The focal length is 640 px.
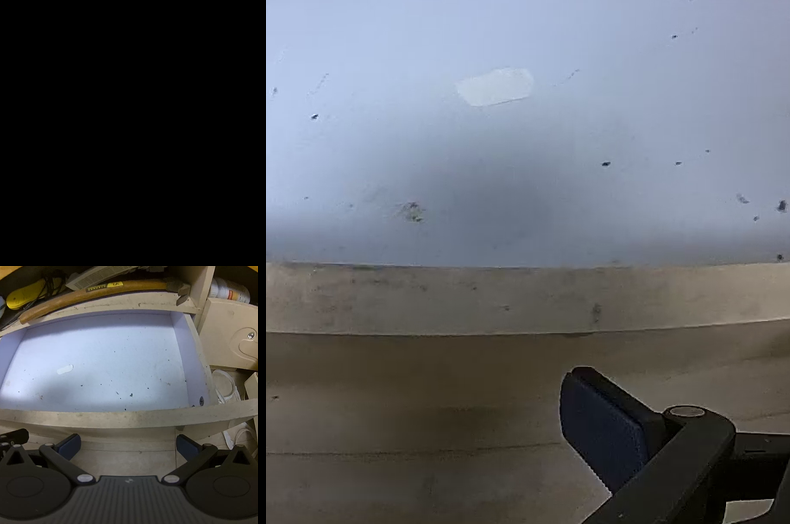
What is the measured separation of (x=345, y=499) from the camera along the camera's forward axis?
0.272 meters

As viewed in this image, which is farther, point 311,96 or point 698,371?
point 311,96

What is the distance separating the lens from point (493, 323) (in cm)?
12.6

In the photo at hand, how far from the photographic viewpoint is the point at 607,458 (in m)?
0.121

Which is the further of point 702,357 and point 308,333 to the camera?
point 702,357

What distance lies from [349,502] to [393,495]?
0.82 inches

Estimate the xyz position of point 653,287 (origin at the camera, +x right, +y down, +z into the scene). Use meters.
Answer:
(0.028, 0.006, 0.141)

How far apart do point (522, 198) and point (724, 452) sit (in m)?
0.158

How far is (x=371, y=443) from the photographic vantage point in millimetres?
276

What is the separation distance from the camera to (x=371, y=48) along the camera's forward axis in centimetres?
24.6

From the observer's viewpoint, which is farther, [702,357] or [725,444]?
[702,357]

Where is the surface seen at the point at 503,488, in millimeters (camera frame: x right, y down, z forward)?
(-8, 107, 293)

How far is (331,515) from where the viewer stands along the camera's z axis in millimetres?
268

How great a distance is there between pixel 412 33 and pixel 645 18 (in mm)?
114

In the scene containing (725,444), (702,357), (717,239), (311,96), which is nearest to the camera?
(725,444)

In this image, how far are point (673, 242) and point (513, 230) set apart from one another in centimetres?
6.5

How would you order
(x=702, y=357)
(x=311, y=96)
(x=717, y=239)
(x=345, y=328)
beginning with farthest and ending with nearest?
(x=717, y=239) → (x=311, y=96) → (x=702, y=357) → (x=345, y=328)

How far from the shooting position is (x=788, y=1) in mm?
329

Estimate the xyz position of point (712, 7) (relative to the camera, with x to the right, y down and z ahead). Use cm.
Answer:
(10.1, -12.8, 30.8)

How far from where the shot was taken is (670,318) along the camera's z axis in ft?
0.460

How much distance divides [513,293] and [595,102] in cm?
15.6

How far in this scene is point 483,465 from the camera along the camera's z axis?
0.965ft

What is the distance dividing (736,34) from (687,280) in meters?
0.212
